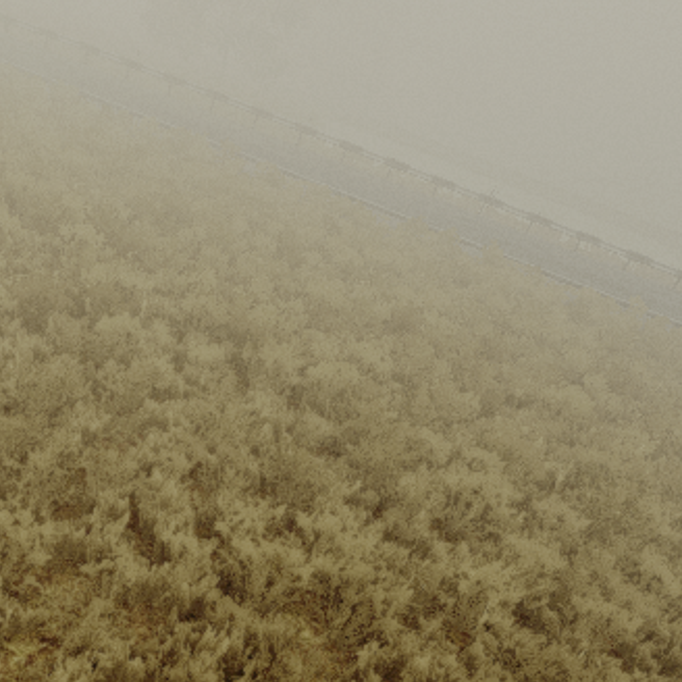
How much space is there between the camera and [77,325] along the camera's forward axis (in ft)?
21.7

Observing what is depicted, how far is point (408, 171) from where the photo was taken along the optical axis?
92.7 ft

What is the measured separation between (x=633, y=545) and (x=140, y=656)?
17.7 feet

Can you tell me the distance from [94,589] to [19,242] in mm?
6045

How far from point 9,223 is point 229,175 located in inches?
308

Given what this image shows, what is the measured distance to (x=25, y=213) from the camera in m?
9.24

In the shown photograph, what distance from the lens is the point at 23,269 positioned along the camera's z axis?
7.98 meters

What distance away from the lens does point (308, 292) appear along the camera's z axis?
10.4 metres

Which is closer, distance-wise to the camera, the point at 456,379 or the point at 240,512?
the point at 240,512

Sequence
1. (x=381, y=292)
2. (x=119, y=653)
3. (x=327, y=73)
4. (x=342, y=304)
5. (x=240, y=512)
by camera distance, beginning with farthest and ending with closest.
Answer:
1. (x=327, y=73)
2. (x=381, y=292)
3. (x=342, y=304)
4. (x=240, y=512)
5. (x=119, y=653)

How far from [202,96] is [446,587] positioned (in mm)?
29947

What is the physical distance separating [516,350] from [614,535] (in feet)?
17.5

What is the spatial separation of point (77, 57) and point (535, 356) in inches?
1163

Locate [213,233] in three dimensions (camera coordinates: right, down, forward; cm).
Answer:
(-228, -183, 1159)

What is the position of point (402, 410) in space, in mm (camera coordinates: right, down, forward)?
(682, 858, 8069)

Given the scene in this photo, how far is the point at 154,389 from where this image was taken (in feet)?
22.3

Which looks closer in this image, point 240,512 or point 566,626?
point 240,512

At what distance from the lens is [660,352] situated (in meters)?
16.0

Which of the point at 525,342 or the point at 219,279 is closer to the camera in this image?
the point at 219,279

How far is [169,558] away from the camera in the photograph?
4735mm

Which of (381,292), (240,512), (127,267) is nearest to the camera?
(240,512)
